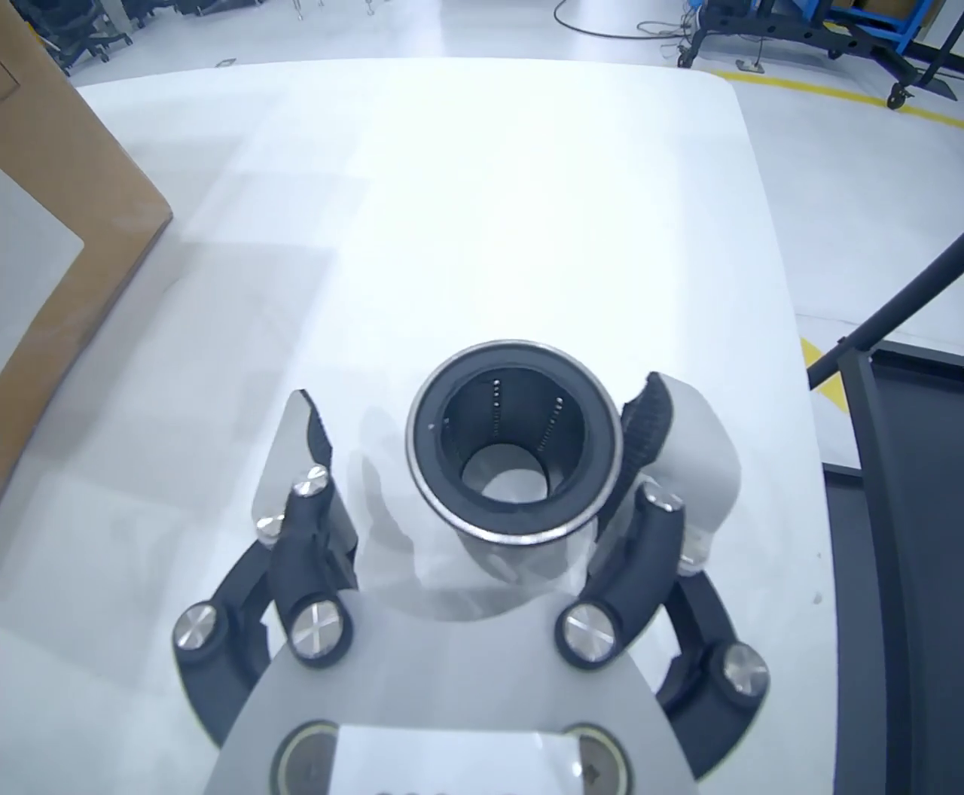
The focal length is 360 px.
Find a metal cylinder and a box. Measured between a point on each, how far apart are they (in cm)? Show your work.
Metal cylinder: pixel (514, 437), depth ≈ 13.8 cm
Box: pixel (85, 233), depth ≈ 19.1 cm
Gap in the image plane ≈ 26.4 cm
Depth gap = 19.1 - 13.8 = 5.3 cm
Straight-line distance = √(gap in the image plane² + depth gap²) = √(26.4² + 5.3²) = 26.9 cm
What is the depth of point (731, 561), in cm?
12.5
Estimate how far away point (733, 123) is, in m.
0.237
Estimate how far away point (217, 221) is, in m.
0.238
